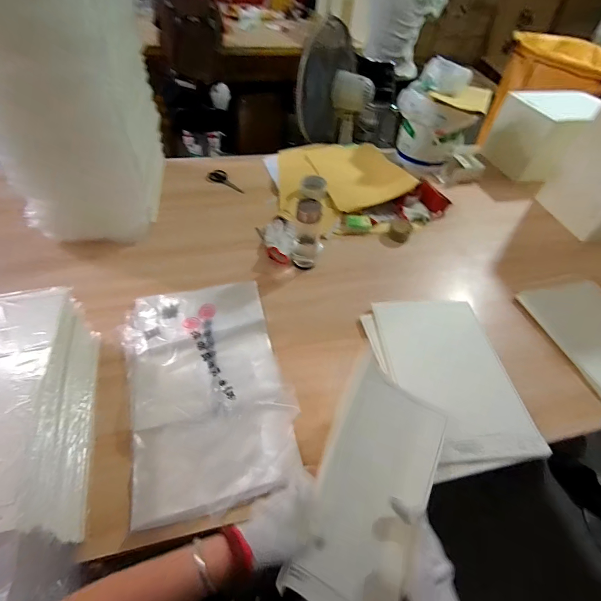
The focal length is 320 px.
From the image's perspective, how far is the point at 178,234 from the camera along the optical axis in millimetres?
941

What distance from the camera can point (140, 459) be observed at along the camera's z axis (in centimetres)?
56.4

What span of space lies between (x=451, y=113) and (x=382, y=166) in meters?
0.284

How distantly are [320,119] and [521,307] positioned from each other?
1.055 meters

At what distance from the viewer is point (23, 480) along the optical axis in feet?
1.299

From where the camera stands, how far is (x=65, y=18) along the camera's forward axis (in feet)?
2.011

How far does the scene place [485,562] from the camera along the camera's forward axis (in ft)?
3.997

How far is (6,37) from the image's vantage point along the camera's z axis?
1.945 feet

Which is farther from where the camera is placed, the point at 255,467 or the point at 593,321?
the point at 593,321

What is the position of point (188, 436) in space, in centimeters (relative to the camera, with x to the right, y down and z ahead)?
(-19.8, 24.0, 57.2)

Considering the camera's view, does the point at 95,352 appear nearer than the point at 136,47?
Yes

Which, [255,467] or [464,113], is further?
[464,113]

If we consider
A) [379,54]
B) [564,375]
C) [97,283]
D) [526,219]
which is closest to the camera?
[564,375]

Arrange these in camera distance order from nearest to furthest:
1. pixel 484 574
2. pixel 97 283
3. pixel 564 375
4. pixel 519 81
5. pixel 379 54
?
pixel 564 375 → pixel 97 283 → pixel 484 574 → pixel 519 81 → pixel 379 54

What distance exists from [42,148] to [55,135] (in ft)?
0.145

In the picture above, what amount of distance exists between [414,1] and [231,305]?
209.6 centimetres

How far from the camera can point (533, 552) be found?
1.187 metres

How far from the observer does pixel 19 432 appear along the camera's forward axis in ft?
1.389

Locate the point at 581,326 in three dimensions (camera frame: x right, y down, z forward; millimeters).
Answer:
(641, 59, 736)

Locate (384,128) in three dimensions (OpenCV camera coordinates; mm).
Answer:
(603, -1231, 2313)

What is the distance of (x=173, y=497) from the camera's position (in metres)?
0.524

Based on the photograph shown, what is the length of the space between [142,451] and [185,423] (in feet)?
0.273

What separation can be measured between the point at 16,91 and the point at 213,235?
0.496 metres
